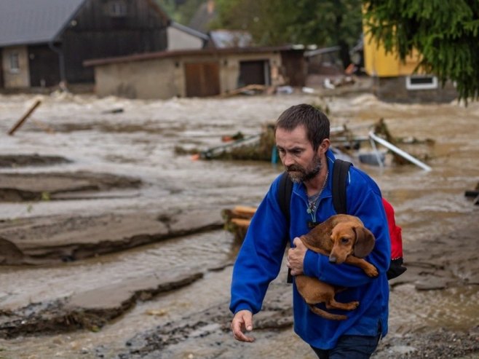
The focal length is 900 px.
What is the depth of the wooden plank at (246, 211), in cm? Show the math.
Opposite edges: (232, 210), (255, 211)
Real span ~ 25.0 cm
Span in pixels = sqrt((255 - 232)**2 + (211 - 210)**2) = 23 px
Depth = focal length * real span / span in pixels = 900 * 25.0 / 23 = 978.3 cm
